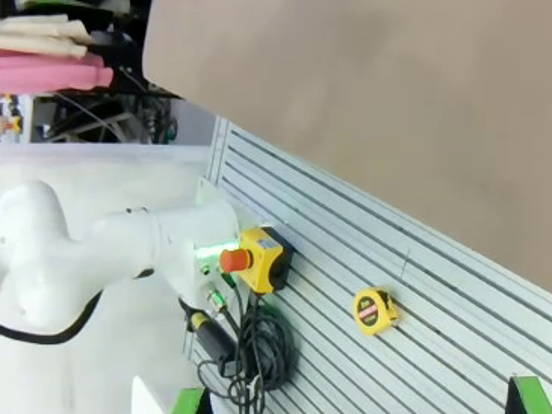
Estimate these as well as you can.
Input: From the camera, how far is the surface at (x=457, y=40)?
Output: It's about 16.9 inches away.
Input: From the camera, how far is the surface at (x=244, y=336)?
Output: It's about 36.5 inches away.
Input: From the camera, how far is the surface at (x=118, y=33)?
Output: It's about 81.1 inches away.
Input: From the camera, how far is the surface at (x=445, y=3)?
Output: It's about 17.2 inches away.
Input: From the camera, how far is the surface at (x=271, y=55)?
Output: It's about 25.6 inches away.
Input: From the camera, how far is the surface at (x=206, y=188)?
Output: It's about 41.3 inches away.
